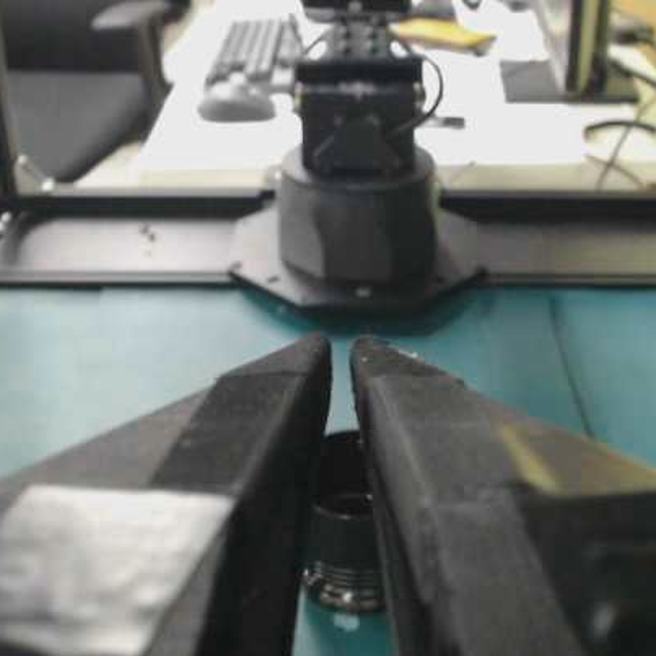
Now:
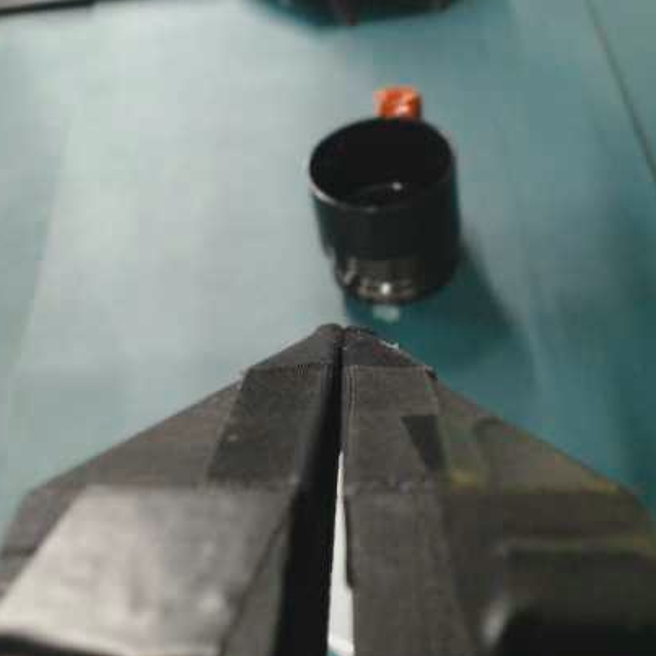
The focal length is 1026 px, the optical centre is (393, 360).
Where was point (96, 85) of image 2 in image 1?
[93, 363]
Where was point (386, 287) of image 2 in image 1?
[348, 595]
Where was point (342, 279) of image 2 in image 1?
[309, 578]
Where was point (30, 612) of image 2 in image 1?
on the gripper
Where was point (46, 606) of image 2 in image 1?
on the gripper
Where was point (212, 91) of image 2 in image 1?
[202, 383]
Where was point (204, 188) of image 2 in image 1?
hidden
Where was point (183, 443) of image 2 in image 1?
on the gripper
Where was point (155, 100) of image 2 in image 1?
[147, 384]
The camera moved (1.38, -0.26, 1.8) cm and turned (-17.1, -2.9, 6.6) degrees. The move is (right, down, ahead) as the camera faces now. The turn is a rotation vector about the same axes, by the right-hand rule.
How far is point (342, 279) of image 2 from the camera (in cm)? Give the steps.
In image 1: (309, 578)
Lens distortion: small
Without the rotation = (309, 578) rotated by (17.1, 2.9, -6.6) degrees = (370, 274)
Disparity in x = 370 - 342 = 28 px
Pixels from centre = 370 - 393 = -23 px
Depth = (focal length * move right - pixels from centre * move ahead) / disparity = (1026 * 1.38 - (-23) * 1.8) / 28 = (1415.88 - (-41.4)) / 28 = 1457.28 / 28 = 52.0 cm
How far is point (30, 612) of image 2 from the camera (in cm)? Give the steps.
In image 1: it moves with the camera, so can't triangulate
Estimated depth ≈ 5.6 cm
